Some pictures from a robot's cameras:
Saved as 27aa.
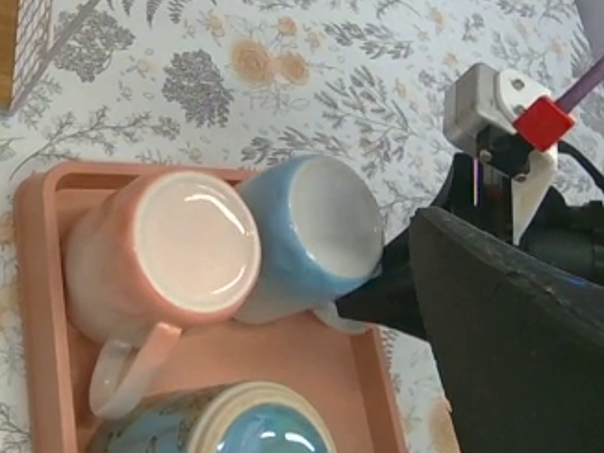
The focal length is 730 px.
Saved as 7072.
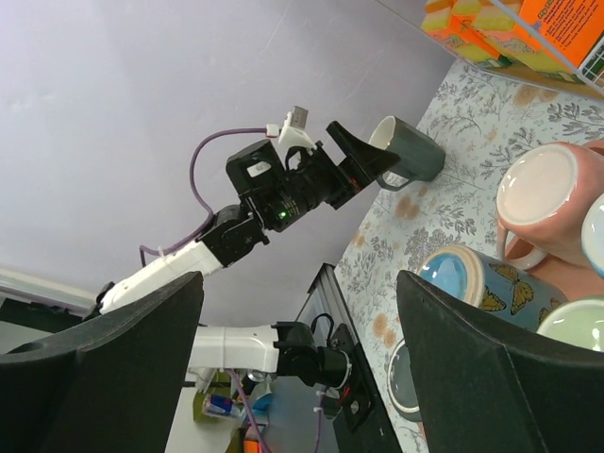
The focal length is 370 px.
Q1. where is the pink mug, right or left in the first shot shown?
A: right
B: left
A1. B

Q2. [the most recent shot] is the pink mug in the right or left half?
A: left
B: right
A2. B

